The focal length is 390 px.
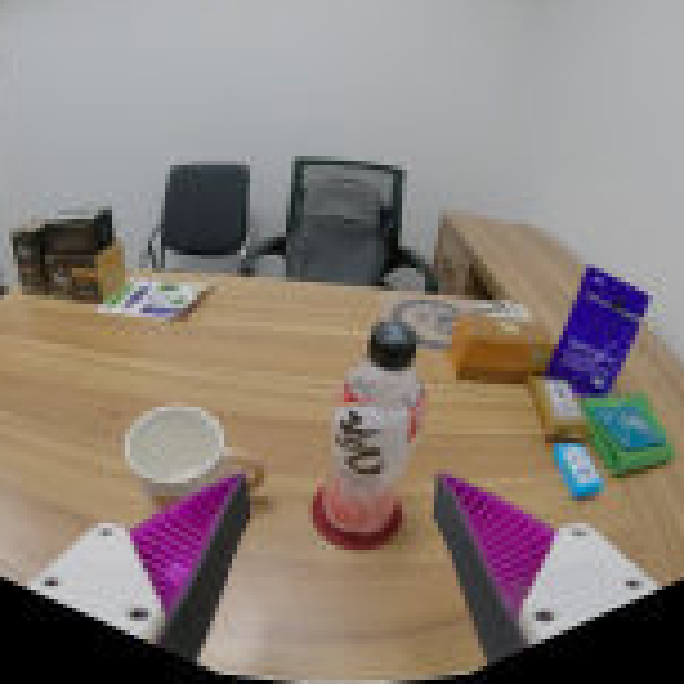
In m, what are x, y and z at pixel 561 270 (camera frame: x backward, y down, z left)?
(-1.059, -0.218, -0.676)

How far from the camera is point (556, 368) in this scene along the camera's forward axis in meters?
0.57

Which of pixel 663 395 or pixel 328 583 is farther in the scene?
pixel 663 395

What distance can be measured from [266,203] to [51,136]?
4.359 feet

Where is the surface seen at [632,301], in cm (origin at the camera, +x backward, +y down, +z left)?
(-46.8, -5.9, -44.0)

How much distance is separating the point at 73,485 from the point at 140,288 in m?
0.47

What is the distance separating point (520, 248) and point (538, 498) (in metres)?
1.01

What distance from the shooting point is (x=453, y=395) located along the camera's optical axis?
0.53 metres

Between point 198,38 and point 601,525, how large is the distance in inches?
81.18

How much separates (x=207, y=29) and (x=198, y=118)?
458mm

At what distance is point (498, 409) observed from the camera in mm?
513

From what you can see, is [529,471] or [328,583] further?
[529,471]

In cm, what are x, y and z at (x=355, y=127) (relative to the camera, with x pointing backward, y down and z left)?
(-153.6, -94.1, -5.8)

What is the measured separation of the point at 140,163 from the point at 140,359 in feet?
5.01

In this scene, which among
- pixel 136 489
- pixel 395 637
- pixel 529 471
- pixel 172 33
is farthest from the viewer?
pixel 172 33

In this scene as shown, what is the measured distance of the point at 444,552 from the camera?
0.33m

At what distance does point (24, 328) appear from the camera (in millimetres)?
546

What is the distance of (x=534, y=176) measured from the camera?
151.7 cm

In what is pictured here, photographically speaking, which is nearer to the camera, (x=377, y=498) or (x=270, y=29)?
(x=377, y=498)

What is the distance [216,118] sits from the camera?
148.7 centimetres

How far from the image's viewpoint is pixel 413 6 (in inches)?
47.79

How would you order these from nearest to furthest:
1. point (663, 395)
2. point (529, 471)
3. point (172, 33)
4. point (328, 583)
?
point (328, 583), point (529, 471), point (663, 395), point (172, 33)

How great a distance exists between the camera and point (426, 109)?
1488mm
